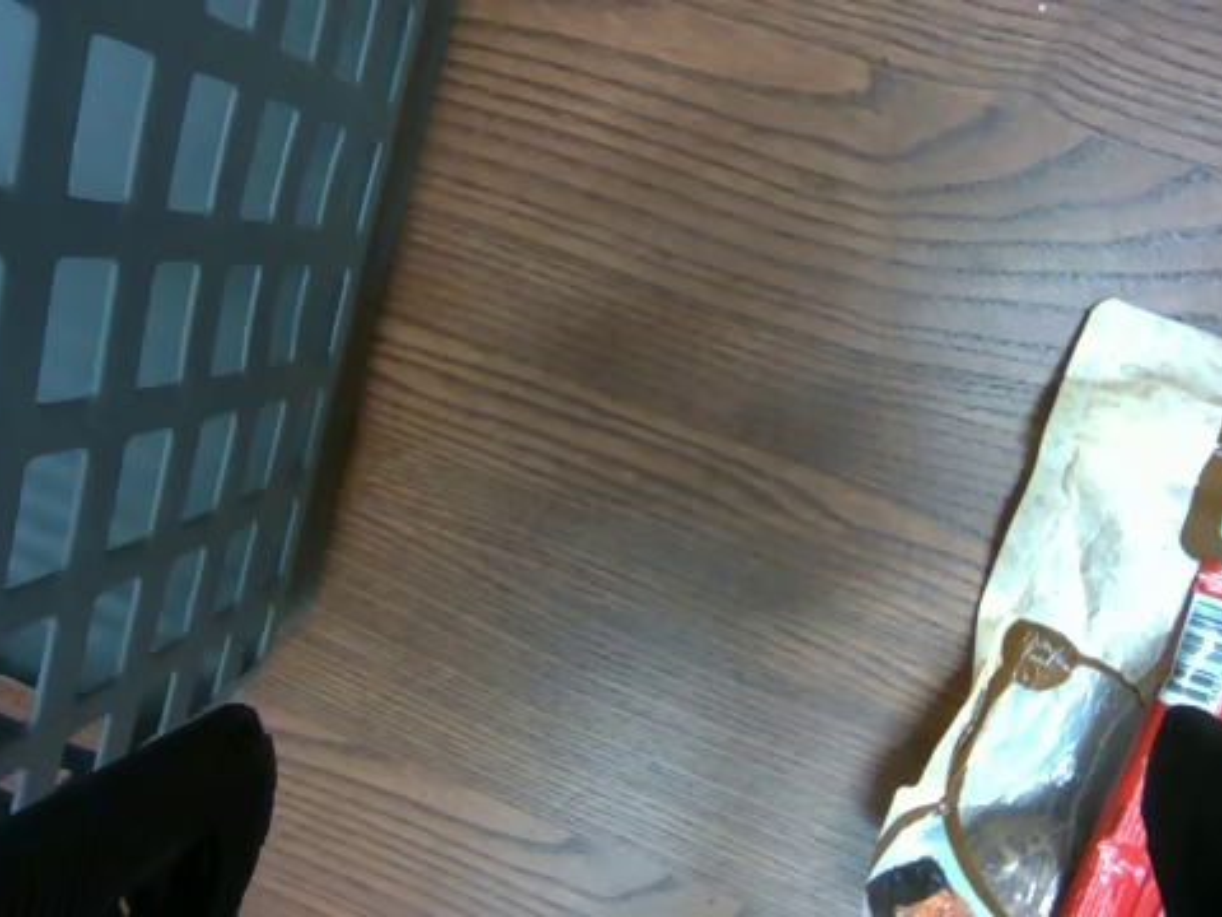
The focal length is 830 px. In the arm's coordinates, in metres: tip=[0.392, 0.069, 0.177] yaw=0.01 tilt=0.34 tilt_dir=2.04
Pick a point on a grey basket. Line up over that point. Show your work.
Grey basket: pixel (141, 212)
Where the gripper would land: (777, 483)
Offset right in the image ≈ -0.105 m
Offset up in the image ≈ 0.068 m
Image right, in the arm's axes = (cos(yaw), sin(yaw)) = (cos(0.01), sin(0.01)) = (1.000, 0.010)
Image up, in the arm's axes = (-sin(yaw), cos(yaw)) = (-0.010, 1.000)
Move = offset right × image right + offset up × image up = -0.105 × (1.000, 0.010) + 0.068 × (-0.010, 1.000) = (-0.106, 0.067) m
New position = tip + move = (0.392, 0.069) + (-0.106, 0.067) = (0.286, 0.136) m
Length of the move = √((-0.106)² + 0.067²) = 0.125 m
Lined up before moving (within 0.02 m)? 0.125 ≥ 0.02, so no
